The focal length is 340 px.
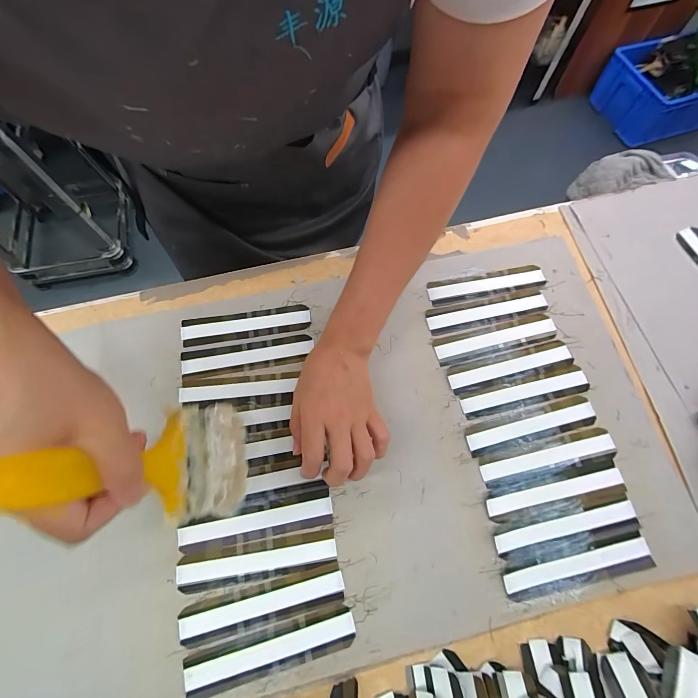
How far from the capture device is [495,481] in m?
0.341

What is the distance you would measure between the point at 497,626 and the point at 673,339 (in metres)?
0.366

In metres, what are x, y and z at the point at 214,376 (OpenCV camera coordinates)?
(-0.144, 0.030, 0.368)

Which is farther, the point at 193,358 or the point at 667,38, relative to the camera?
the point at 667,38

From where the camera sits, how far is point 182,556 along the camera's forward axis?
1.029ft

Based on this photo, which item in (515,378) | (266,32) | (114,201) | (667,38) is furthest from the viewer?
(667,38)

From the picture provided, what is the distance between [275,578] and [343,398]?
0.174 m

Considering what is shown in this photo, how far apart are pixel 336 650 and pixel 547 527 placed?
0.725ft

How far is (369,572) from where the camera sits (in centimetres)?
31.5

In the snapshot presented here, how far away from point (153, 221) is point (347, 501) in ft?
1.511

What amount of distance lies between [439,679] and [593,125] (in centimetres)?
201.5

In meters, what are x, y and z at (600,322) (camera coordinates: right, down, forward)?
(0.289, -0.030, 0.395)

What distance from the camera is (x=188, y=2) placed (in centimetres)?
14.8

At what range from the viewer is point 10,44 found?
160mm

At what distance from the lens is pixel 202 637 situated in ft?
0.955

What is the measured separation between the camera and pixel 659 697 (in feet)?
0.874

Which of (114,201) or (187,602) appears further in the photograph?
(114,201)

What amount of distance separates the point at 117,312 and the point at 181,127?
249 millimetres

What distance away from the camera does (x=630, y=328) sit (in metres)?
0.397

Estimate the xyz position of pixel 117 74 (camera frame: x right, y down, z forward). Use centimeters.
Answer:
(-11.5, -13.7, 17.1)

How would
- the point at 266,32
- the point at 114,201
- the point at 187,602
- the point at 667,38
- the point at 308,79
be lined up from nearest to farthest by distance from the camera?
the point at 266,32, the point at 308,79, the point at 187,602, the point at 114,201, the point at 667,38

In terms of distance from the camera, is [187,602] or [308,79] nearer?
[308,79]

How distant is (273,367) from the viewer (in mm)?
375
